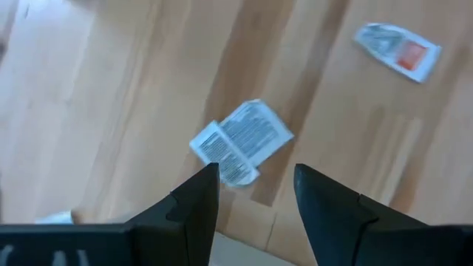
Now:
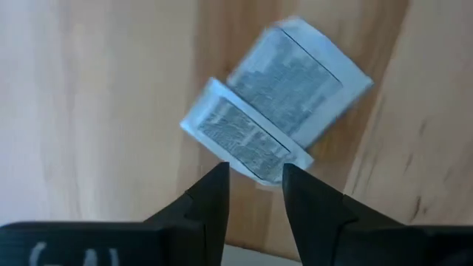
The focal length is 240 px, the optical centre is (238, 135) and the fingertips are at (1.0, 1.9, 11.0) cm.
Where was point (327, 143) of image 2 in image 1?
[268, 166]
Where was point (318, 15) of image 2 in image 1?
[269, 99]
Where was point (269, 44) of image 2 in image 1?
[244, 109]
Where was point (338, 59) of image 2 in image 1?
[276, 122]
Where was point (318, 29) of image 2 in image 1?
[268, 105]
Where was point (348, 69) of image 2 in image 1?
[282, 127]
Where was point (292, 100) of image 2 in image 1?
[252, 138]
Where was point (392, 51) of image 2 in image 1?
[304, 121]
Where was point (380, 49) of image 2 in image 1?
[298, 120]
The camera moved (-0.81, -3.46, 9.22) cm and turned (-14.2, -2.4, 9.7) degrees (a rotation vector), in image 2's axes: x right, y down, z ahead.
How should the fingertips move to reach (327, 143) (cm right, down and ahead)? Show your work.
Match in image 1: (268, 166)
Lens distortion: small
Without the rotation = (268, 166) rotated by (14.2, 2.4, -9.7) degrees = (278, 100)
Shift in x = 278 − 327 = -49 px
Pixels from centre = 278 − 238 = 40 px
Depth = (focal length × move right − pixels from centre × move ahead) ÷ shift = (240 × (-0.81) − 40 × 9.22) ÷ (-49) = (-194.4 − 368.8) ÷ (-49) = -563.2 ÷ (-49) = 11.5 cm
Right of the camera = (x − centre x) × depth ÷ focal length = (327 − 238) × 11.5 ÷ 240 = 4.3 cm
Down from the camera = (y − centre y) × depth ÷ focal length = (143 − 135) × 11.5 ÷ 240 = 0.4 cm
From the fingertips = (right, down, depth) − fingertips = (4.3, 0.4, 11.5) − (1.0, 1.9, 11.0) = (3.3, -1.5, 0.5) cm
If I closed now, would that point be between the fingertips? maybe
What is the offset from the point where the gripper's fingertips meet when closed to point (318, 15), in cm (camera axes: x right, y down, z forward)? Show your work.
Match in image 1: (269, 99)
Lens distortion: small
Without the rotation = (269, 99) rotated by (14.2, 2.4, -9.7) degrees = (270, 28)
Shift in x = 270 − 318 = -48 px
Pixels from centre = 270 − 238 = 32 px
Depth = (focal length × move right − pixels from centre × move ahead) ÷ shift = (240 × (-0.81) − 32 × 9.22) ÷ (-48) = (-194.4 − 295.04) ÷ (-48) = -489.44 ÷ (-48) = 10.2 cm
Right of the camera = (x − centre x) × depth ÷ focal length = (318 − 238) × 10.2 ÷ 240 = 3.4 cm
Down from the camera = (y − centre y) × depth ÷ focal length = (15 − 135) × 10.2 ÷ 240 = -5.1 cm
From the fingertips = (right, down, depth) − fingertips = (3.4, -5.1, 10.2) − (1.0, 1.9, 11.0) = (2.4, -7.0, -0.8) cm
If I closed now, would that point be between the fingertips? no
